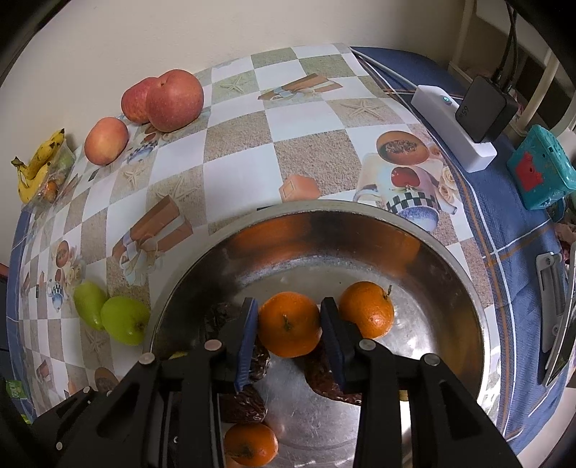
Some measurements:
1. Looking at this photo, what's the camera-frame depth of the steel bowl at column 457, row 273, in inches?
4.3
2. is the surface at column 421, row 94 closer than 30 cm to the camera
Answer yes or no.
Yes.
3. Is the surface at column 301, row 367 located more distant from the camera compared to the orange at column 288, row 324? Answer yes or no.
Yes.
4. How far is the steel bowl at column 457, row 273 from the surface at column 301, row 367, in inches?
4.8
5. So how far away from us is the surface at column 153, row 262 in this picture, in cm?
17.2
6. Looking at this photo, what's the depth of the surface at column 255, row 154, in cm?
18.2
